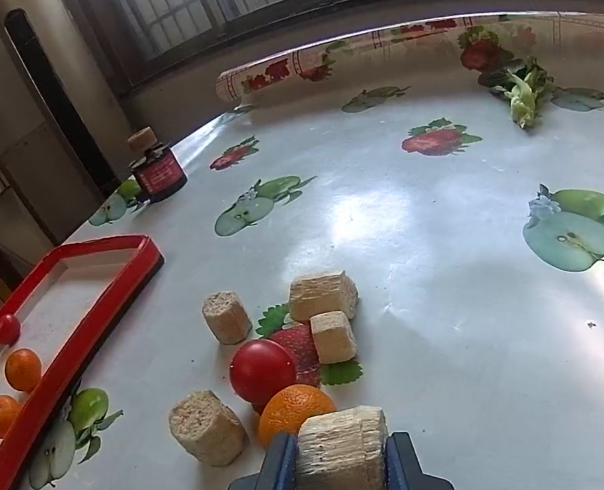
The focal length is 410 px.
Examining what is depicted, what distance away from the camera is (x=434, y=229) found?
25.8 cm

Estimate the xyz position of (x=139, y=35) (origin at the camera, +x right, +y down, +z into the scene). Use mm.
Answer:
(-915, -1227, 1986)

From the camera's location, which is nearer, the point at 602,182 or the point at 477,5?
the point at 602,182

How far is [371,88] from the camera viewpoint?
57.2 centimetres

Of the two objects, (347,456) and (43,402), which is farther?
(43,402)

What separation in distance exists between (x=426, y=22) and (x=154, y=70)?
6.197 feet

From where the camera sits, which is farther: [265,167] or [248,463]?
[265,167]

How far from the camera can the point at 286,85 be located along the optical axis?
62.5 cm

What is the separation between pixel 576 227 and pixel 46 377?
0.371m

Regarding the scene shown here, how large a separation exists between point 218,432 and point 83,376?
18.0cm

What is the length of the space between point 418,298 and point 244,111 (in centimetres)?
57.2

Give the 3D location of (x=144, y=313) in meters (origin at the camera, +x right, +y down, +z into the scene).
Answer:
(-0.127, 0.050, 0.310)

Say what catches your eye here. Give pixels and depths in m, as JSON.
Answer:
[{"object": "small red fruit", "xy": [8, 327], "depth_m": 0.359}, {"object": "red tomato", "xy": [261, 370], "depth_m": 0.185}, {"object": "tan bread-like chunk", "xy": [341, 463], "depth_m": 0.105}, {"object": "red-rimmed tray", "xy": [105, 312], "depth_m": 0.301}]

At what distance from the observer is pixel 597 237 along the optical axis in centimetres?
20.2

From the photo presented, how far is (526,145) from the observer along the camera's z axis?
1.023 feet

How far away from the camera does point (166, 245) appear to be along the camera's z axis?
39.2 centimetres

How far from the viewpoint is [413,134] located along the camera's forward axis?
392 millimetres

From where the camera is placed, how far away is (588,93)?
0.377m
